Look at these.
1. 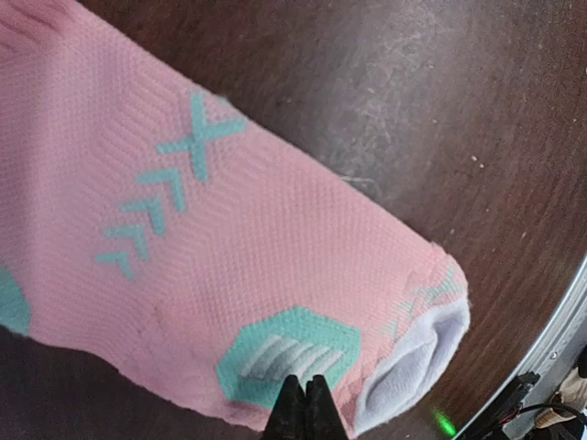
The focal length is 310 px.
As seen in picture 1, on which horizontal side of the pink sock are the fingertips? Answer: right
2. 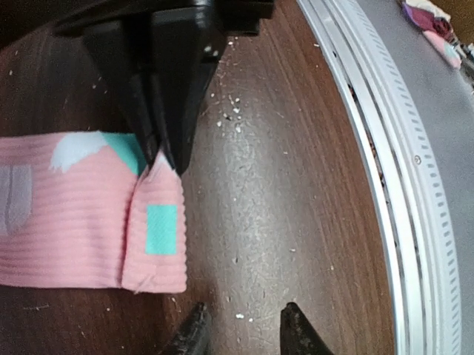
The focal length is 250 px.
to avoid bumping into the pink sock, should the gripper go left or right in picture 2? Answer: right
